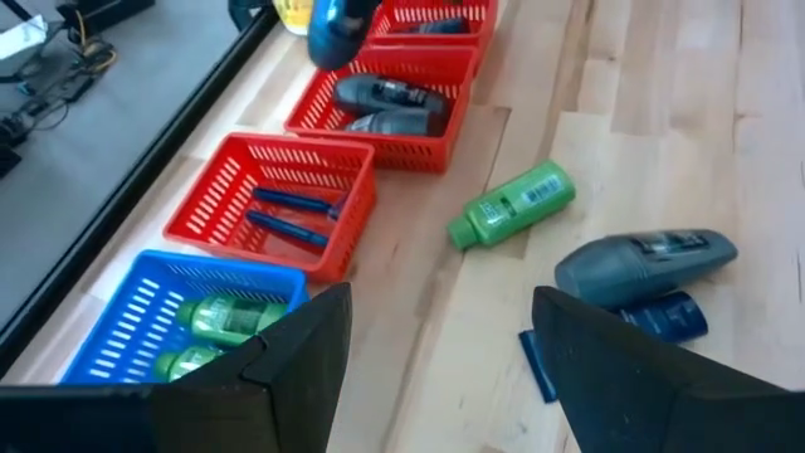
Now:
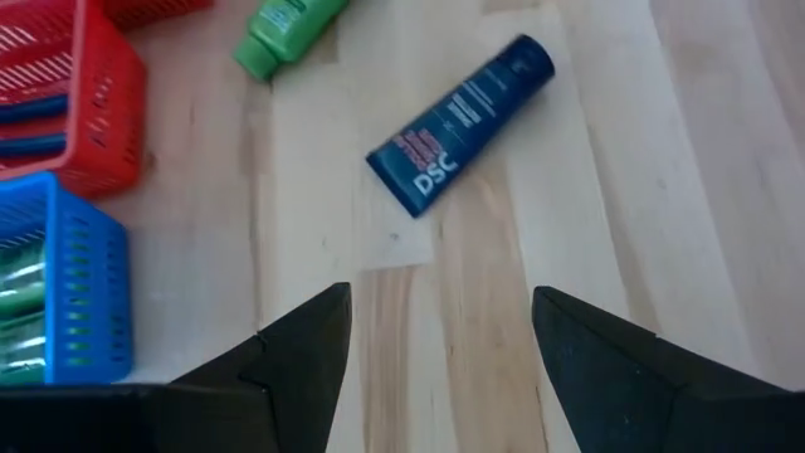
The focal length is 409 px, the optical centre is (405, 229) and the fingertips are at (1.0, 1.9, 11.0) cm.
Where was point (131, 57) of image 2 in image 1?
[372, 191]
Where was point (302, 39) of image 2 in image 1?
[502, 234]
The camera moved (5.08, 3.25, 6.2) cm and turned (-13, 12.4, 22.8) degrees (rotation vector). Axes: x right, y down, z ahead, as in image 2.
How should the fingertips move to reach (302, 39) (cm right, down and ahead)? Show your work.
In image 1: (502, 234)
Lens distortion: small
Without the rotation = (502, 234) rotated by (13, -12.4, -22.8) degrees = (391, 122)
Disparity in x = 391 - 302 = 89 px
Pixels from centre = 391 - 405 = -14 px
Depth = (focal length * move right - pixels from centre * move ahead) / disparity = (409 * 5.08 - (-14) * 6.2) / 89 = (2077.72 - (-86.8)) / 89 = 2164.52 / 89 = 24.3 cm
Right of the camera = (x - centre x) * depth / focal length = (302 - 405) * 24.3 / 409 = -6.1 cm
Down from the camera = (y - centre y) * depth / focal length = (39 - 229) * 24.3 / 409 = -11.3 cm
Offset = (right, down, depth) - fingertips = (-6.1, -11.3, 24.3) - (1.0, 1.9, 11.0) = (-7.1, -13.2, 13.3) cm
Is that point where the fingertips would close? no
